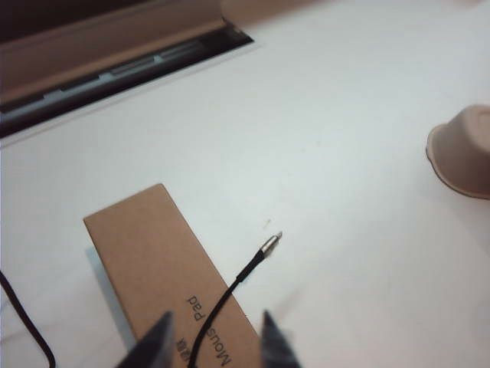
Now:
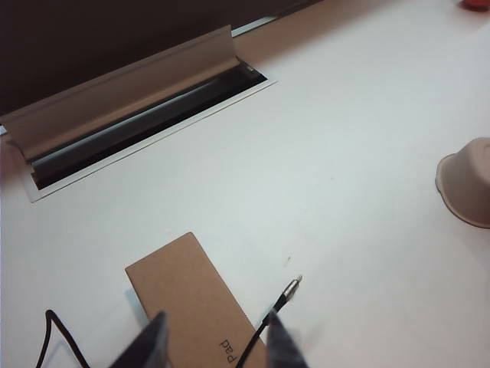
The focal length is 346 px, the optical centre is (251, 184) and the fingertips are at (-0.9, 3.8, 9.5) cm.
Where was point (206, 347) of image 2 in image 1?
[170, 303]
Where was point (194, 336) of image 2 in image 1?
[157, 291]
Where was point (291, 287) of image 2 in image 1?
[270, 243]
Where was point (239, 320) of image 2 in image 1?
[210, 275]
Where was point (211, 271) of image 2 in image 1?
[182, 223]
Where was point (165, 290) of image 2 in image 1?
[128, 242]
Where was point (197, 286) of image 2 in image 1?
[164, 239]
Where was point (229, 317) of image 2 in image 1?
[199, 272]
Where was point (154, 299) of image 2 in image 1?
[114, 251]
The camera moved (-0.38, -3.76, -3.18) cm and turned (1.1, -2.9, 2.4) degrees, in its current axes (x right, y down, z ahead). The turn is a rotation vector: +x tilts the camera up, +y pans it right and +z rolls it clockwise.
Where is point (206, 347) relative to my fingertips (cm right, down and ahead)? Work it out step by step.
Match in image 1: (170, 303)
Lens distortion: small
Corrected for the turn = (170, 303) rotated by (-1.1, 2.9, -2.4) degrees = (193, 312)
Parallax in y = 312 - 347 = -35 px
Pixels from centre = 312 - 184 = 128 px
Depth = (focal length * move down - pixels from centre * move ahead) / parallax = (346 * (-3.76) - 128 * (-3.18)) / (-35) = (-1300.96 - (-407.04)) / (-35) = -893.92 / (-35) = 25.5 cm
Right of the camera = (x - centre x) * depth / focal length = (206 - 251) * 25.5 / 346 = -3.3 cm
Down from the camera = (y - centre y) * depth / focal length = (347 - 184) * 25.5 / 346 = 12.0 cm
From the fingertips = (right, down, depth) - fingertips = (-3.3, 12.0, 25.5) - (-0.9, 3.8, 9.5) = (-2.4, 8.2, 16.0) cm
Would closing now pinch that exact spot? no
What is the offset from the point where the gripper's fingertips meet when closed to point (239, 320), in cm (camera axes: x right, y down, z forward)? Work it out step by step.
Match in image 1: (210, 275)
Lens distortion: small
Corrected for the turn = (210, 275) rotated by (-1.1, 2.9, -2.4) degrees = (231, 283)
Parallax in y = 283 - 320 = -37 px
Pixels from centre = 283 - 184 = 99 px
Depth = (focal length * move down - pixels from centre * move ahead) / parallax = (346 * (-3.76) - 99 * (-3.18)) / (-37) = (-1300.96 - (-314.82)) / (-37) = -986.14 / (-37) = 26.7 cm
Right of the camera ~ -0.9 cm
Down from the camera ~ 10.3 cm
From the fingertips = (right, down, depth) - fingertips = (-0.9, 10.3, 26.7) - (-0.9, 3.8, 9.5) = (0.0, 6.5, 17.2) cm
Would closing now pinch that exact spot? no
